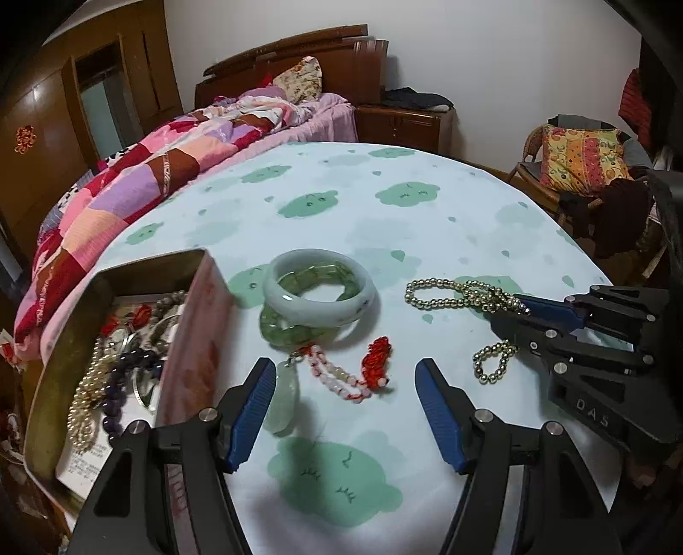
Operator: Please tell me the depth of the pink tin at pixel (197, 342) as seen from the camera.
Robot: 13.2 cm
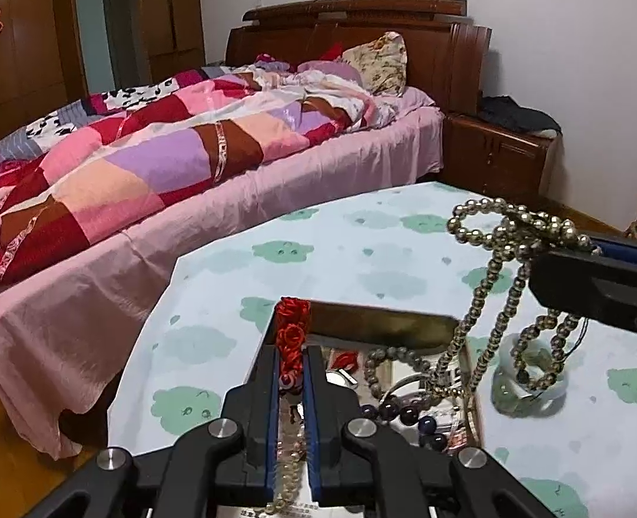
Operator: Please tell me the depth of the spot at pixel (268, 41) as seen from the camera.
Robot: 226.0 cm
